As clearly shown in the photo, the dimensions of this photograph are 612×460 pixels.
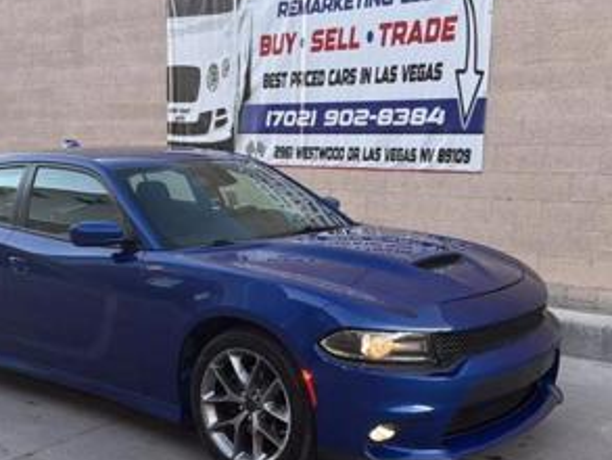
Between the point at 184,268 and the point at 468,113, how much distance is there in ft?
13.0

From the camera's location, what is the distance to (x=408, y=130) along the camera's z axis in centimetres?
810

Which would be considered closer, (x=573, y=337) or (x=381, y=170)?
(x=573, y=337)

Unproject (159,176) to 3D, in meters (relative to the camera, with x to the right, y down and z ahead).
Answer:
(-0.79, -0.29, 5.04)

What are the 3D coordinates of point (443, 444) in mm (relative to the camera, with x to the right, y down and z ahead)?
(575, 894, 3852)

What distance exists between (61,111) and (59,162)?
650 centimetres

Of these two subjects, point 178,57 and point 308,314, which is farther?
point 178,57

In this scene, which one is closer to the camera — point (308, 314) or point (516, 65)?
point (308, 314)

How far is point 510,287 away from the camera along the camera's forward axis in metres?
4.32

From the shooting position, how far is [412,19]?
800 cm

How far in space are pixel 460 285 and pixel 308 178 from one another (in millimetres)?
4941

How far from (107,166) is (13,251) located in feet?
2.47

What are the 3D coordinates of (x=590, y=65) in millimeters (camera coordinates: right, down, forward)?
(2102, -1210, 6999)

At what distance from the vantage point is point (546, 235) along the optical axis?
24.1 ft

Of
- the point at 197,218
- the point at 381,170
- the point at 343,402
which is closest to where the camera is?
the point at 343,402

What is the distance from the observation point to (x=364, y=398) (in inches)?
147

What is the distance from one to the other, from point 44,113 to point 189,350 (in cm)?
810

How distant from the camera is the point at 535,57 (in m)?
7.29

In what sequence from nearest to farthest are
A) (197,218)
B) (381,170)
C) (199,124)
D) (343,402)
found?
(343,402)
(197,218)
(381,170)
(199,124)

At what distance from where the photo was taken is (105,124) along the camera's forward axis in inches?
430

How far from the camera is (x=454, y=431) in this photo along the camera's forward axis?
12.7 ft

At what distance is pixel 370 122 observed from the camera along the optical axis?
329 inches

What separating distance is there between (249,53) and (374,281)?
5742 mm
